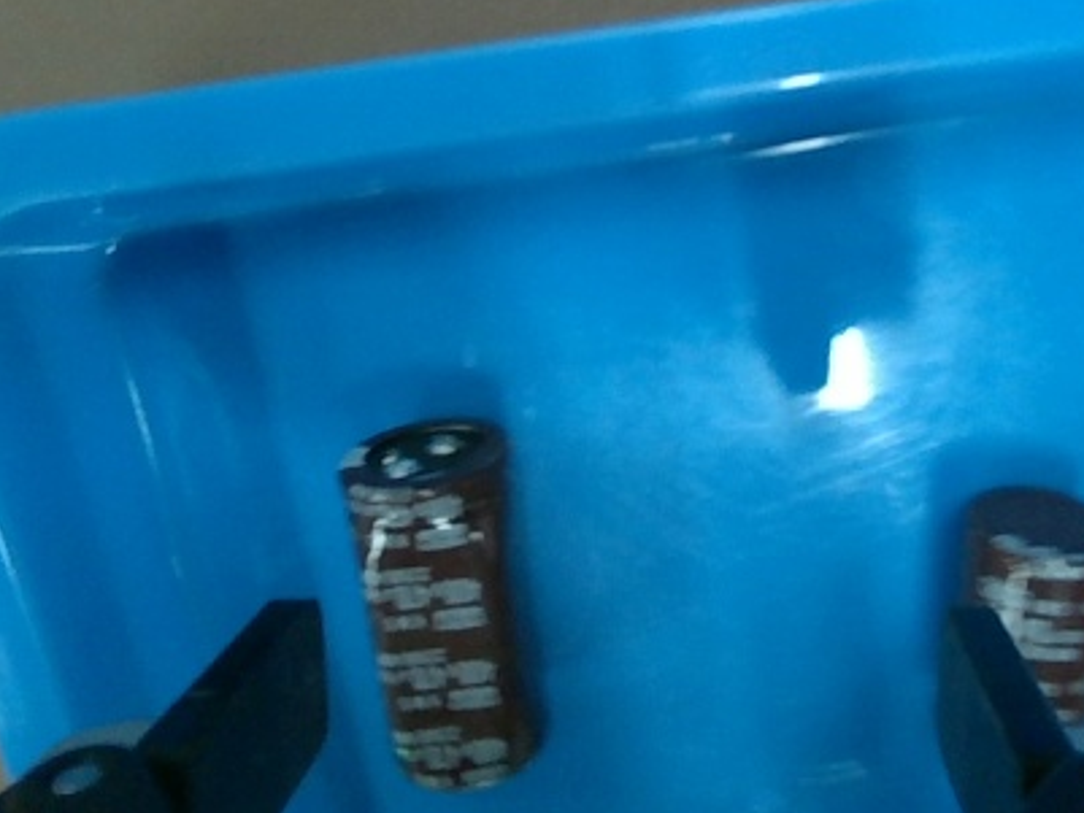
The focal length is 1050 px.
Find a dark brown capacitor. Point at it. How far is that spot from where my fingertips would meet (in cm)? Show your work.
Where the fingertips would meet: at (632, 661), depth ≈ 16.4 cm
Dark brown capacitor: at (423, 484), depth ≈ 17.3 cm
Ahead = object depth - fingertip depth = 17.3 - 16.4 = 0.9 cm
Right of the fingertips ≈ -3.5 cm
Down from the fingertips ≈ -2.6 cm
Distance = √(ahead² + right² + down²) = √(0.9² + (-3.5)² + (-2.6)²) = 4.5 cm
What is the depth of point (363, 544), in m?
0.175
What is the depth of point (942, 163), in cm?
19.1
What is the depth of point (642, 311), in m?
0.195
